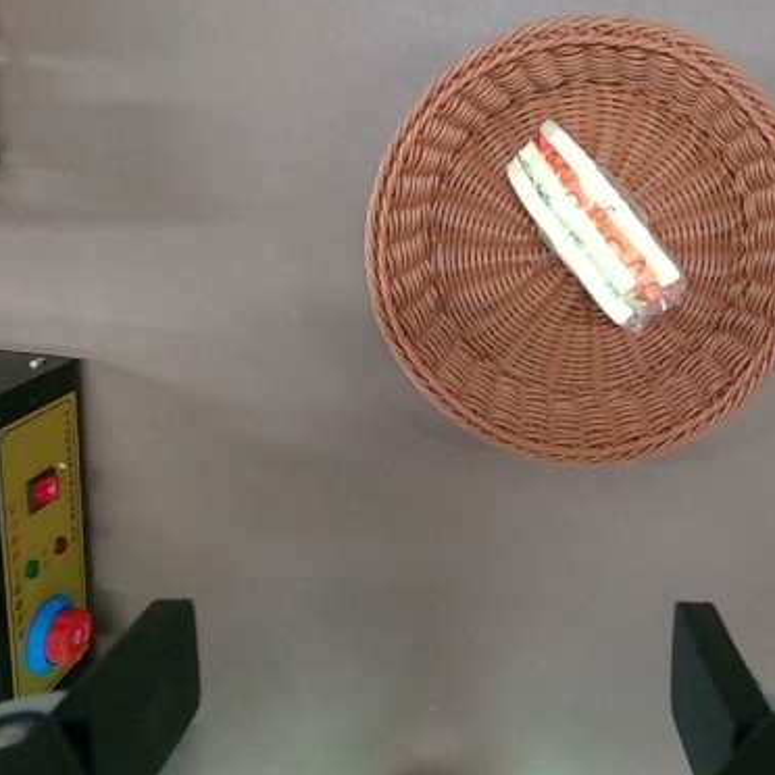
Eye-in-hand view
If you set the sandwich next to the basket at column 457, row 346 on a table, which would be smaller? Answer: sandwich
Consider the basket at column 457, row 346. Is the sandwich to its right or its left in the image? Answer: right
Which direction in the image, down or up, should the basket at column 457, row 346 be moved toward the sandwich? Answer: up
